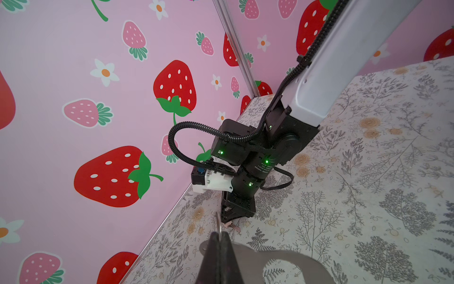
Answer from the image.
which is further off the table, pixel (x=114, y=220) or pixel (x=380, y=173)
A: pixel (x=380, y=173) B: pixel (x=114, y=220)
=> B
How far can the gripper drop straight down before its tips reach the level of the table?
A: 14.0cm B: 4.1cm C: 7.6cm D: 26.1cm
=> D
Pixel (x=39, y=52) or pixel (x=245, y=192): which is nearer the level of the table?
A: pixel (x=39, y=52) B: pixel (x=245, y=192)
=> B
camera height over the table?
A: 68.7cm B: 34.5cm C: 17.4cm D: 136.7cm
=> B
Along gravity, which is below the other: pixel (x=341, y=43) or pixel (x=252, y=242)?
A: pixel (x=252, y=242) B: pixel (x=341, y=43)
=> A
